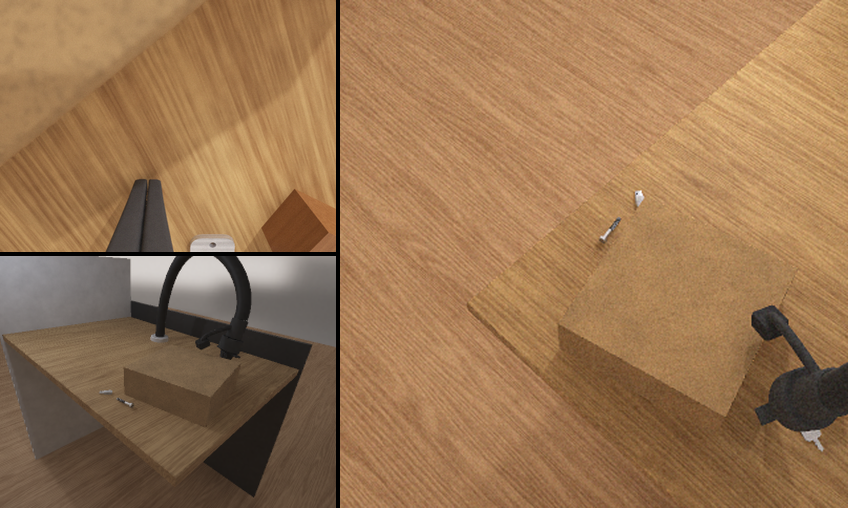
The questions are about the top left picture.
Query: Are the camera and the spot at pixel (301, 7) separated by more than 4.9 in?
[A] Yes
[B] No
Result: B
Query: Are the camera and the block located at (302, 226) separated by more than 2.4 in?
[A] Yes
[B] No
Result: A
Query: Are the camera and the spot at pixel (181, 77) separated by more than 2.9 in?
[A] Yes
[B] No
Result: A
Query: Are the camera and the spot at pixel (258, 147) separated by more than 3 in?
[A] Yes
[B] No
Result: A
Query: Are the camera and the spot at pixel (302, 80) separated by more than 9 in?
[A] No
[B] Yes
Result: A
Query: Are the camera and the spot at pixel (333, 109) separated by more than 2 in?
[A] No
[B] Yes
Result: B
